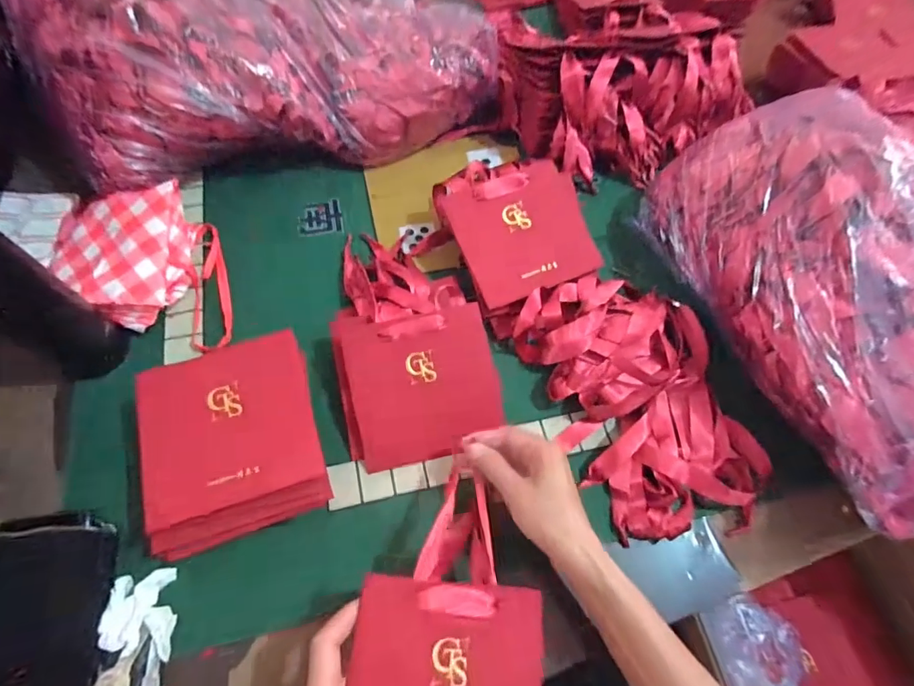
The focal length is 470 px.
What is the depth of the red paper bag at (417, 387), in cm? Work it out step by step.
Opposite edges: (348, 309), (378, 472)
True size ~ 16.2 cm
Size in pixels = sqrt((378 - 348)**2 + (472 - 309)**2) = 166 px
Distance = focal length * true size / size in pixels = 470 * 16.2 / 166 = 45.9 cm
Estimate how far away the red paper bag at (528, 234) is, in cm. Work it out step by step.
Opposite edges: (474, 163), (526, 297)
True size ~ 16.2 cm
Size in pixels = sqrt((526 - 474)**2 + (297 - 163)**2) = 144 px
Distance = focal length * true size / size in pixels = 470 * 16.2 / 144 = 52.9 cm
